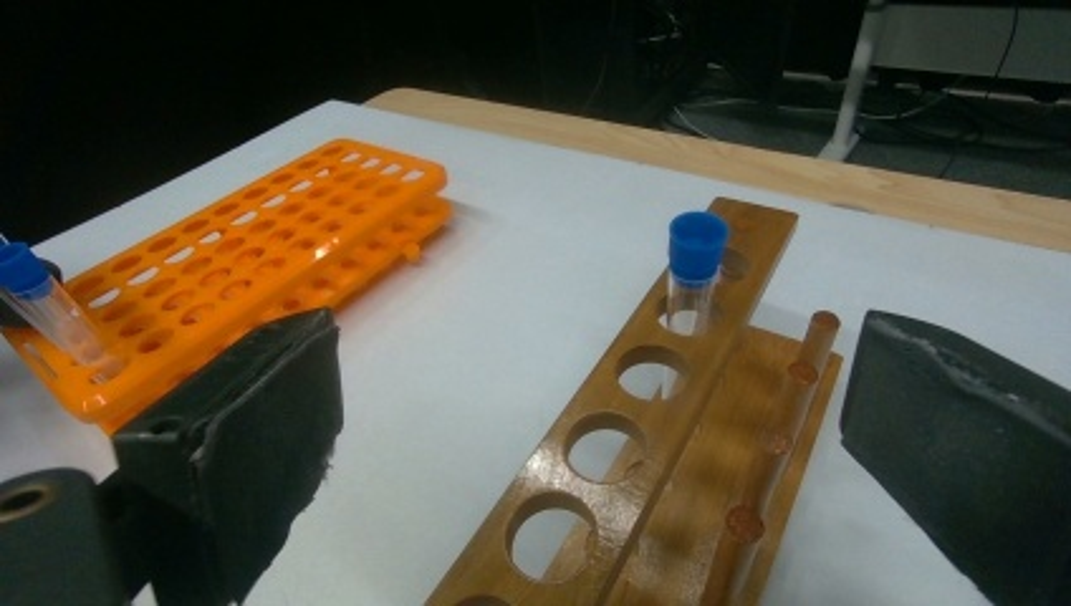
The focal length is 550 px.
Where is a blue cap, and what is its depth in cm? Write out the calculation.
Position in the image: (698, 228)
Edges: (698, 213), (698, 281)
Size in pixels = 281 - 213 = 68 px
Actual size ≈ 2.0 cm
Depth = focal length * actual size / size in pixels = 550 * 2.0 / 68 = 16.2 cm
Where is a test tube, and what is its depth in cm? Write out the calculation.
Position in the image: (34, 296)
Edges: (36, 329), (72, 298)
Size in pixels = sqrt((72 - 36)^2 + (329 - 298)^2) = 48 px
Actual size ≈ 2.0 cm
Depth = focal length * actual size / size in pixels = 550 * 2.0 / 48 = 22.9 cm
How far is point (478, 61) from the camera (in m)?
1.66
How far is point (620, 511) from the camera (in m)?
0.14
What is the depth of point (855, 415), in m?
0.08
